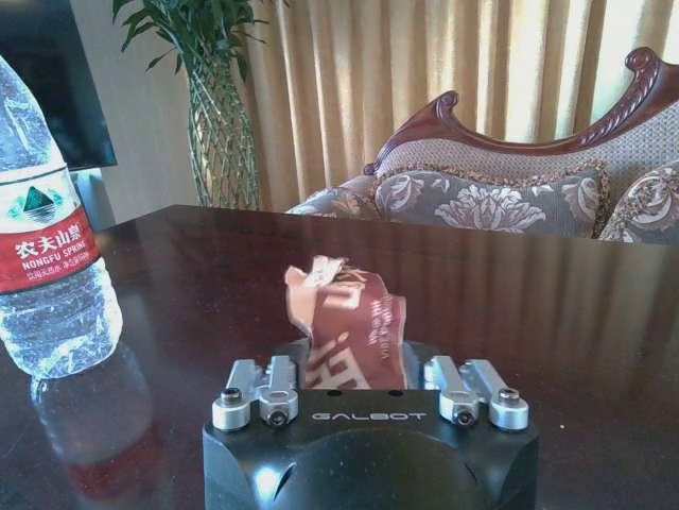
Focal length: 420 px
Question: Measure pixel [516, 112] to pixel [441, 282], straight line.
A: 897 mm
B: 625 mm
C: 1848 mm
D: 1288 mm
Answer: C

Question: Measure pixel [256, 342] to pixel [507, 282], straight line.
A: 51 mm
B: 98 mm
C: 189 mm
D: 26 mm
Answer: C

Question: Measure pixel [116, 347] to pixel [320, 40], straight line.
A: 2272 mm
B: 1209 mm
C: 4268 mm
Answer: A

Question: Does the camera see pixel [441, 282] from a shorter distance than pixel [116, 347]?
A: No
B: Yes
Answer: A

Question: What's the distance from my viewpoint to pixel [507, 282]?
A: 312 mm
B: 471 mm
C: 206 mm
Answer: A

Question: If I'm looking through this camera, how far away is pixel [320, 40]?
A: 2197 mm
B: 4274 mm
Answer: A

